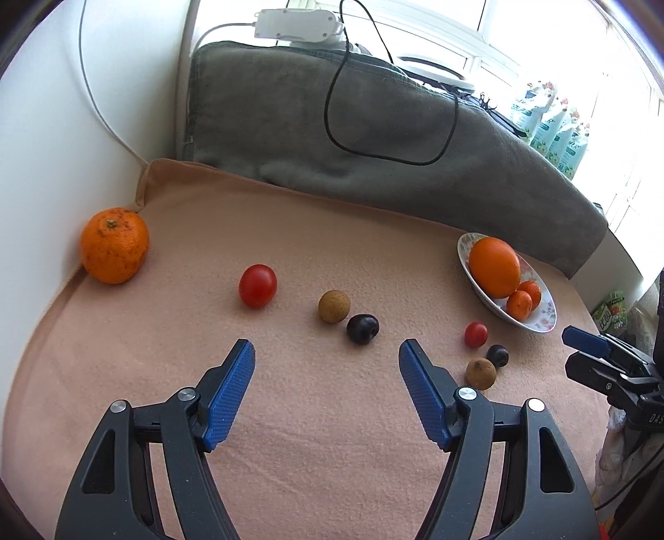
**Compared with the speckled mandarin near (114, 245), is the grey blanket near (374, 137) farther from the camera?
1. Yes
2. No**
1. Yes

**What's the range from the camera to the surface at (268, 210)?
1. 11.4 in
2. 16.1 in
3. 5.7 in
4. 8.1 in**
1. 11.4 in

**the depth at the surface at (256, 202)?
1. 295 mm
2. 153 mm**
1. 295 mm

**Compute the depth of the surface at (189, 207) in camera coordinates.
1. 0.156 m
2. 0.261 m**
2. 0.261 m

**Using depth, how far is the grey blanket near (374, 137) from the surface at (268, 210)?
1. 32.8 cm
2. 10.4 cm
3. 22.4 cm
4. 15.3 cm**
4. 15.3 cm

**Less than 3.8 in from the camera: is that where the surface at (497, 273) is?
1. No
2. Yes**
1. No

